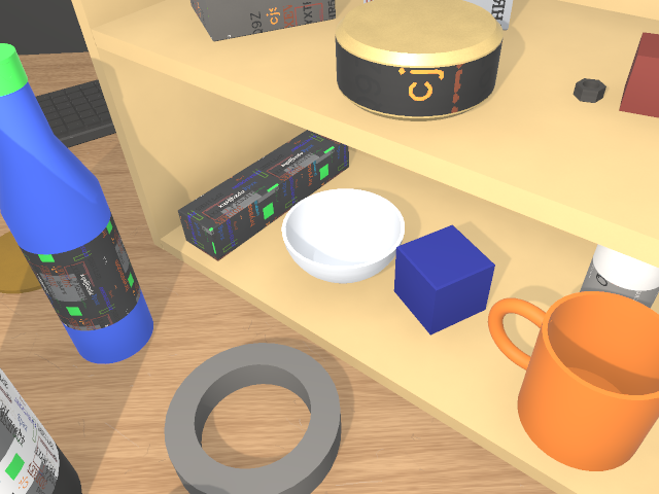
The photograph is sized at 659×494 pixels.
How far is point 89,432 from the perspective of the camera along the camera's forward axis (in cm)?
39.2

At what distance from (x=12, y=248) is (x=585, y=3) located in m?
0.519

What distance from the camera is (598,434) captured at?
317 millimetres

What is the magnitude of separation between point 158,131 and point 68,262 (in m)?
0.151

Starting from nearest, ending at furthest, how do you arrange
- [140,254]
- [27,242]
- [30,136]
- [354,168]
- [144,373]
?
[30,136]
[27,242]
[144,373]
[140,254]
[354,168]

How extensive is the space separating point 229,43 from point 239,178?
174mm

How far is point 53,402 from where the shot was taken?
0.411 metres

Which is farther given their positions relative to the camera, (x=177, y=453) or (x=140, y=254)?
(x=140, y=254)

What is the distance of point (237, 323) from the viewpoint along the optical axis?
18.04 inches

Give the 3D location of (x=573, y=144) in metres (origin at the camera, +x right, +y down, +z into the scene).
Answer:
(0.113, -0.048, 0.262)

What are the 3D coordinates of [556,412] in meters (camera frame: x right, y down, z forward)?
(0.131, 0.095, 0.326)

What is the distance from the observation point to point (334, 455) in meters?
0.364

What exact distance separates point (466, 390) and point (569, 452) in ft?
0.247

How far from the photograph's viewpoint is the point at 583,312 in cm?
35.5

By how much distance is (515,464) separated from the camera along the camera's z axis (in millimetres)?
359

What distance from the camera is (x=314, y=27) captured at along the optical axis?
1.236 ft

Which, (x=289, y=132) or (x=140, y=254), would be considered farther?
(x=289, y=132)
